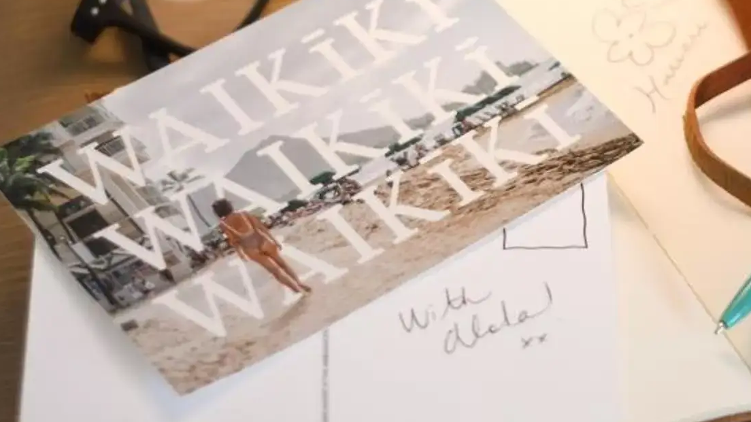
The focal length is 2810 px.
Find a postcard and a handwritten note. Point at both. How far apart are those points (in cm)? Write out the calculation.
Postcard: at (305, 163), depth: about 69.0 cm
Handwritten note: at (373, 363), depth: about 65.0 cm
Gap in the image plane: about 5.0 cm
Depth gap = 69.0 - 65.0 = 4.0 cm
Distance = sqrt(gap in the image plane^2 + depth gap^2) = sqrt(5.0^2 + 4.0^2) = 6.4 cm
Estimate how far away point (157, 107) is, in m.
0.70
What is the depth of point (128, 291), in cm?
65.7
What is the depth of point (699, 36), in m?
0.73
